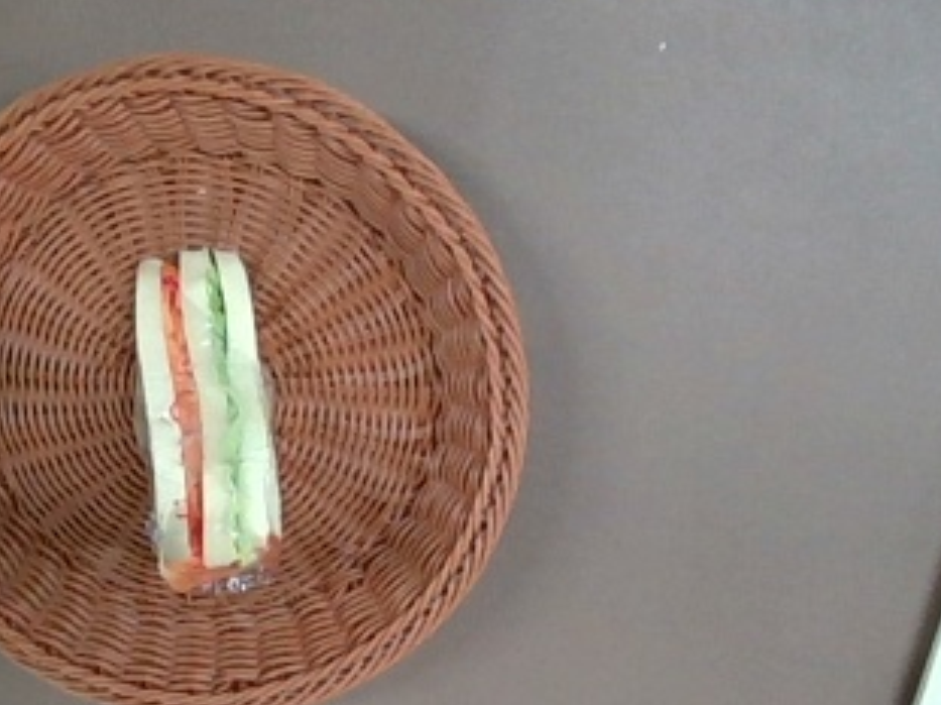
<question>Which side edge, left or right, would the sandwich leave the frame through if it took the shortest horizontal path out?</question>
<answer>left</answer>
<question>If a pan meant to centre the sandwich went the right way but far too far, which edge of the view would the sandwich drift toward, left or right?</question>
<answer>right</answer>
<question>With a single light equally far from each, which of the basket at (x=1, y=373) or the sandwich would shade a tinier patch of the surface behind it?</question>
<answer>the sandwich</answer>
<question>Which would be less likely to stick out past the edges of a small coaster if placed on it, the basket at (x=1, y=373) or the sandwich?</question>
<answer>the sandwich</answer>
